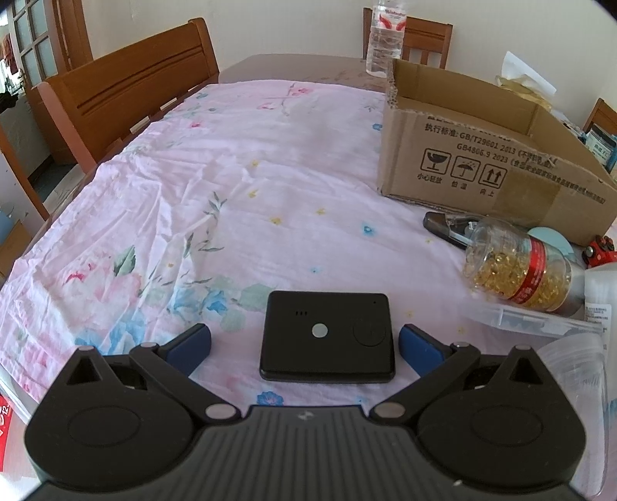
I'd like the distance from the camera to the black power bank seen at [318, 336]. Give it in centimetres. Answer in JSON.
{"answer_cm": 13.8}
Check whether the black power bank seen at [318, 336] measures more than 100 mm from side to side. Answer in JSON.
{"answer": false}
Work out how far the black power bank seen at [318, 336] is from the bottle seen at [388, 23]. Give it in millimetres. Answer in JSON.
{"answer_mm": 526}
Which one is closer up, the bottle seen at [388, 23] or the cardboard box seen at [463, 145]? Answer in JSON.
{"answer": "cardboard box"}
